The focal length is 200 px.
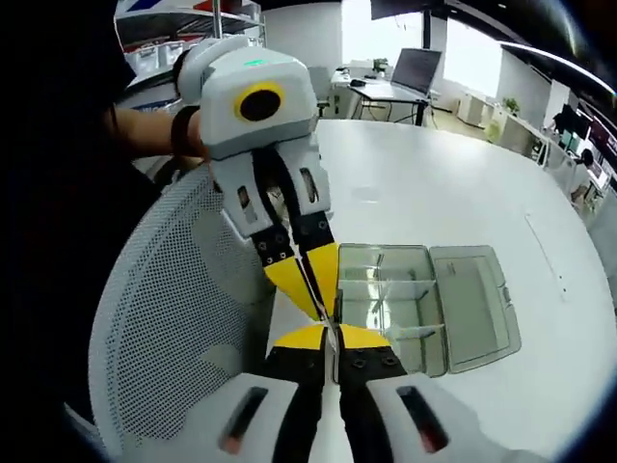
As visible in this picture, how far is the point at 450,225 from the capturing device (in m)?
0.33

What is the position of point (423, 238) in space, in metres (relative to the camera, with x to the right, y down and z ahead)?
(0.164, 0.006, 0.309)

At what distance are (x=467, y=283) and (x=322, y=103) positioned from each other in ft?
8.61

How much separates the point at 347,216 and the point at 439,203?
0.20 m

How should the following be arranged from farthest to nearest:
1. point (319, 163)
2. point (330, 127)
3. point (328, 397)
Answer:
point (330, 127) → point (328, 397) → point (319, 163)

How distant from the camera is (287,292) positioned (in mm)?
117

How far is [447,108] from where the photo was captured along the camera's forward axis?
3.45 meters

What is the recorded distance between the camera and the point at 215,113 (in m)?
0.08

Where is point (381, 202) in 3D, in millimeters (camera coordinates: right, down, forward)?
(106, -61, 369)

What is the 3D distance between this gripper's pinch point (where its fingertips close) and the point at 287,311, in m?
0.13

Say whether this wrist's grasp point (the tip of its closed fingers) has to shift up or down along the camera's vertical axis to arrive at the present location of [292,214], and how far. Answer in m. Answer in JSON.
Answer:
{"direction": "up", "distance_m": 0.069}

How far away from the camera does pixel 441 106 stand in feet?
11.39

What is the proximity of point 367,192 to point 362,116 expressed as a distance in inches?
77.40

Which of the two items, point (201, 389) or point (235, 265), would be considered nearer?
point (201, 389)

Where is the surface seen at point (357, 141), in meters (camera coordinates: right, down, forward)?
(0.096, -0.275, 0.549)

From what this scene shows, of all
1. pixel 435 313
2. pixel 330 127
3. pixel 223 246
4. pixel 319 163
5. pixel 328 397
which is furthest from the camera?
pixel 330 127

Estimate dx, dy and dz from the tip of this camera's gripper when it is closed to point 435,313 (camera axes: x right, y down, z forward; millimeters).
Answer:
(115, 35, 67)

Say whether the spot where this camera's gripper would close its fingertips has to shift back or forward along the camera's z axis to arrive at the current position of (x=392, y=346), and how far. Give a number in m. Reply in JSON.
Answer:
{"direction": "forward", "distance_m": 0.077}

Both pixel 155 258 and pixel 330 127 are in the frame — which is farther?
pixel 330 127

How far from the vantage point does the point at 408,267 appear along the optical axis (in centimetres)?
27.0

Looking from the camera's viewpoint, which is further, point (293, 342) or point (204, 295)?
point (204, 295)

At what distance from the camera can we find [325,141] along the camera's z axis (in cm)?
55.3

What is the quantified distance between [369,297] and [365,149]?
0.41 metres

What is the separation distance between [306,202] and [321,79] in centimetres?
255.9

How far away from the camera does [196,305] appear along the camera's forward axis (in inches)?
7.31

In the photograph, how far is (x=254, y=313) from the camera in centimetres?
25.6

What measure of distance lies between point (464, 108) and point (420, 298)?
5061 mm
